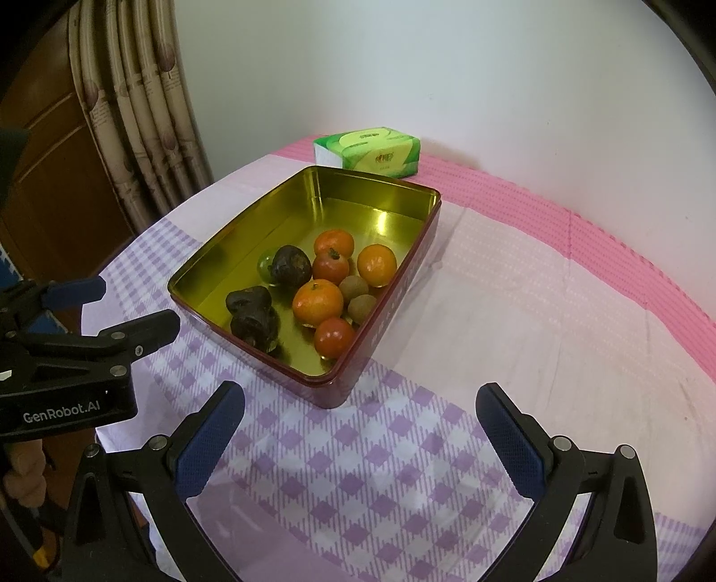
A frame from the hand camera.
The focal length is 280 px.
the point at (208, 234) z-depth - 322 mm
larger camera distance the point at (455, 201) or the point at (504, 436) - the point at (455, 201)
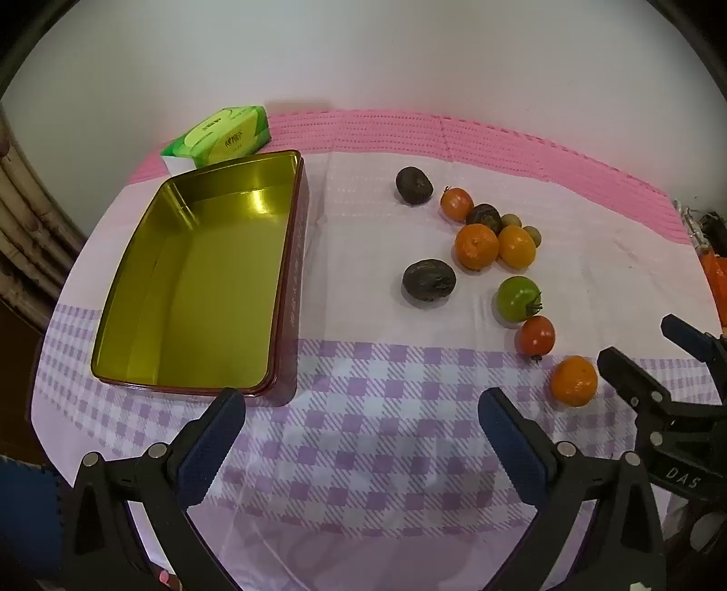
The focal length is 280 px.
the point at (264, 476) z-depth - 161 mm
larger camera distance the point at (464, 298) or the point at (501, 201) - the point at (501, 201)
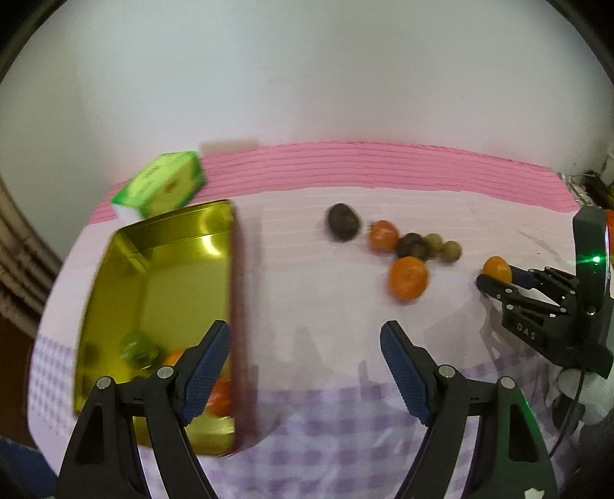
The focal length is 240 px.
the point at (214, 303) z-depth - 219 mm
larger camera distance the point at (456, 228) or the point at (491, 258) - the point at (456, 228)
